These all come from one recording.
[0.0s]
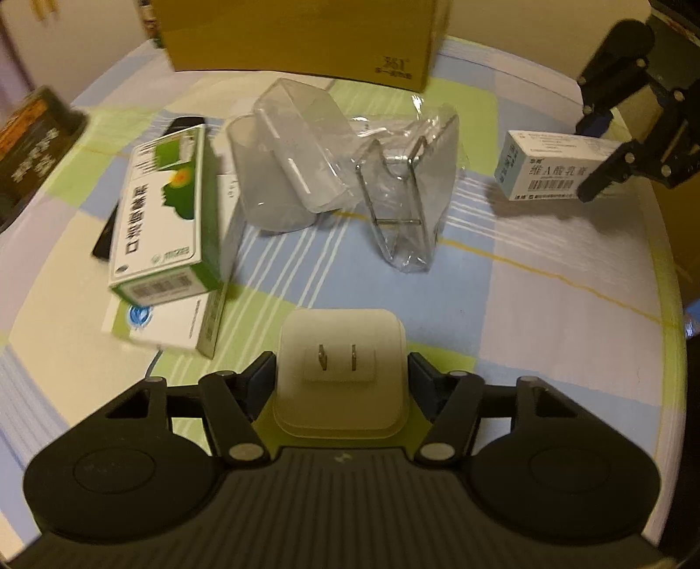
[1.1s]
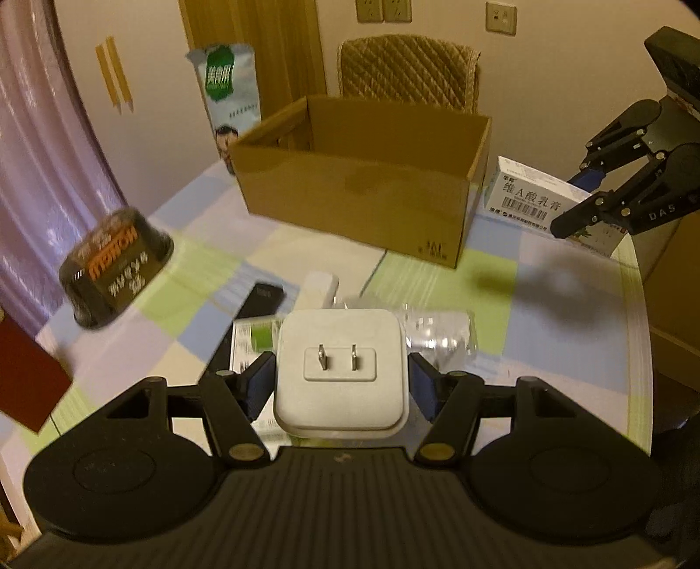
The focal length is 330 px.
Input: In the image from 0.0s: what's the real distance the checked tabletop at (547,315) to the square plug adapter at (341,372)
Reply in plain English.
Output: 5.4 inches or so.
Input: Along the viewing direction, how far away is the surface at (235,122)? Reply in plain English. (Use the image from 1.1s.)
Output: 20.0 inches, roughly.
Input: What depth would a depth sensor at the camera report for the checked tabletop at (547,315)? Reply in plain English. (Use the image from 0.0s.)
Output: Roughly 6.9 inches from the viewpoint.
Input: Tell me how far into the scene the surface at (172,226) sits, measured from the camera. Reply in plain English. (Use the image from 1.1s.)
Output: That's 20.5 inches.
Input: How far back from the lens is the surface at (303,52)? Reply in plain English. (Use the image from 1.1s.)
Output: Maybe 31.6 inches.
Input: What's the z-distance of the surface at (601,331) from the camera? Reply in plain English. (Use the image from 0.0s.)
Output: Close to 6.6 inches.
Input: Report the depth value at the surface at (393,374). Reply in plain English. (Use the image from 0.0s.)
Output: Looks like 5.2 inches.
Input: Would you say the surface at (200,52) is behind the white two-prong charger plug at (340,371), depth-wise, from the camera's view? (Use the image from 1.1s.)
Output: yes
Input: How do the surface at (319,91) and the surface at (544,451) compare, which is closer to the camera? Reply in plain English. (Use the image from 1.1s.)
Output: The surface at (544,451) is closest.
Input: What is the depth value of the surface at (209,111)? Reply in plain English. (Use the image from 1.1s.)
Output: Roughly 20.3 inches.
